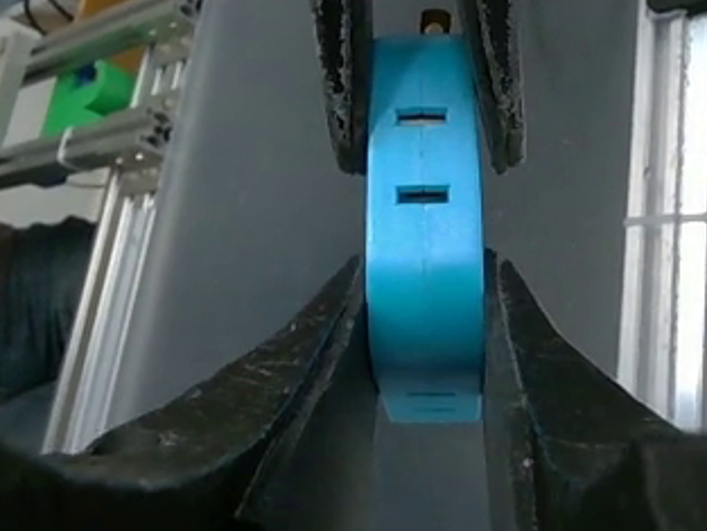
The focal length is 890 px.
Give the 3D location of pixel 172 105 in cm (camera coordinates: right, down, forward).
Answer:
(-14.6, -13.1, 73.4)

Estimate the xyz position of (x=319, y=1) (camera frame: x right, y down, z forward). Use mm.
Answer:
(-5, -37, 122)

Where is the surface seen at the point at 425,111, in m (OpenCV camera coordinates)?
(0.011, -0.023, 0.131)

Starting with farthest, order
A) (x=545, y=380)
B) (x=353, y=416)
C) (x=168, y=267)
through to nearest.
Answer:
1. (x=168, y=267)
2. (x=353, y=416)
3. (x=545, y=380)

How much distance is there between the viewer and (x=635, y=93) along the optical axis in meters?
0.427

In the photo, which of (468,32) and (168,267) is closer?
(468,32)

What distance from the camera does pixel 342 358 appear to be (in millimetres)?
113

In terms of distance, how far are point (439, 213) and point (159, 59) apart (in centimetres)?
68.9

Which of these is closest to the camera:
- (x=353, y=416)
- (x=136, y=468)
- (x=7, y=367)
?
(x=136, y=468)

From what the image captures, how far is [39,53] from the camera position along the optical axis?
89.3cm

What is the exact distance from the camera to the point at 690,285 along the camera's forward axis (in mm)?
383

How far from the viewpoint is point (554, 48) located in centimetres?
47.1

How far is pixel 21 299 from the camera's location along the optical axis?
1009 mm

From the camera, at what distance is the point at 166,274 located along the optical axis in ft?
2.231

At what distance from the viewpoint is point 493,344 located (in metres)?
0.119

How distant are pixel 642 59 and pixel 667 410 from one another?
0.384m

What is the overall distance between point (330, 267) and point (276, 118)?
138 millimetres

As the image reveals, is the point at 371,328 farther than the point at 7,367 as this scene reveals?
No

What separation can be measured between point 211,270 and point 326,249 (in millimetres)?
115

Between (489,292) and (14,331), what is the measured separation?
95.9cm

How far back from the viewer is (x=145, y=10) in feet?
2.520

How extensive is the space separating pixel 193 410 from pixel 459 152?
5.8 centimetres

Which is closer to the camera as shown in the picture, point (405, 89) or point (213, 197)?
point (405, 89)
